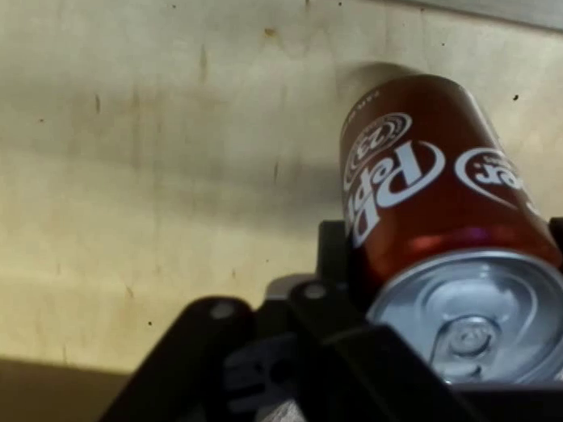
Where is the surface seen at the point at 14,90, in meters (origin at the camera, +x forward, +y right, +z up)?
(0.240, -0.103, 0.047)

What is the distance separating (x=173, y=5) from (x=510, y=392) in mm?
180

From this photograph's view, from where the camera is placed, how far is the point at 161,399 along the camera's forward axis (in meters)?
0.096

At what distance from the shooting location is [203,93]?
23.3 cm

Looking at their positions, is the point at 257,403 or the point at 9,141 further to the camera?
the point at 9,141

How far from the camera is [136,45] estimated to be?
0.227 meters

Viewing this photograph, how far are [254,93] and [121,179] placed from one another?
0.221ft

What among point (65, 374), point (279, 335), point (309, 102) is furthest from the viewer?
point (65, 374)

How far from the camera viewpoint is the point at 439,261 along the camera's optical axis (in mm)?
129

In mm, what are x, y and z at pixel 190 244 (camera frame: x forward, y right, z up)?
(262, -39, -14)

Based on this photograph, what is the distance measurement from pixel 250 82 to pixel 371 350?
0.502 ft

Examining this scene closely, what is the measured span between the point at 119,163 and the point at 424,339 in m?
0.156

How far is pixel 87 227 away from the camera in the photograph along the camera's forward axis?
262 millimetres

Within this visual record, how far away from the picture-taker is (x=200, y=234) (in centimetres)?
26.0

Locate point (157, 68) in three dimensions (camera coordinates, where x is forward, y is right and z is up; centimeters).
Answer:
(23.1, -4.7, 5.4)

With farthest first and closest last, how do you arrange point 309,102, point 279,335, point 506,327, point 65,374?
1. point 65,374
2. point 309,102
3. point 506,327
4. point 279,335

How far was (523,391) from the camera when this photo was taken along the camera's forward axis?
0.095m

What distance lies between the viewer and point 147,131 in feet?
0.795

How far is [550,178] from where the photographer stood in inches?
9.22

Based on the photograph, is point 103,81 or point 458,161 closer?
point 458,161

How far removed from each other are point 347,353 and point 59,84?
0.605 ft

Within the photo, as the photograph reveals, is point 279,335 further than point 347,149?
No

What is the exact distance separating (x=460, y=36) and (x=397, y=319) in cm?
12.4
